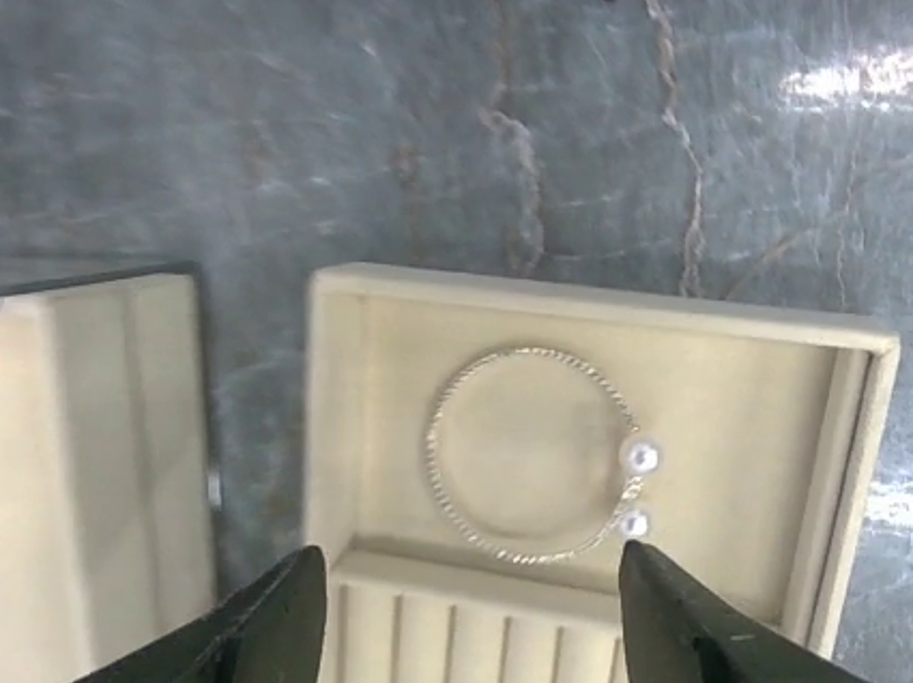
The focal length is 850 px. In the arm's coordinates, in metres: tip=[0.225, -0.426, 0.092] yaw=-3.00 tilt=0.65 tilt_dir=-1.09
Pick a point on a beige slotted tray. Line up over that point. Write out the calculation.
Beige slotted tray: pixel (866, 454)
Where the gripper would land: (549, 443)
Error right in the image ≈ 0.077 m
Error up in the image ≈ 0.005 m
Image right, in the arm's axes = (cos(yaw), sin(yaw)) = (cos(-3.00), sin(-3.00)) = (-0.990, -0.141)
Image up, in the arm's axes = (-sin(yaw), cos(yaw)) = (0.141, -0.990)
Move = error right × image right + error up × image up = 0.077 × (-0.990, -0.141) + 0.005 × (0.141, -0.990) = (-0.076, -0.016) m
Goal = tip + move = (0.225, -0.426) + (-0.076, -0.016) = (0.149, -0.442) m
Distance to move = √((-0.076)² + (-0.016)²) = 0.078 m
Lined up before the move (within 0.02 m)? 0.078 ≥ 0.02, so no
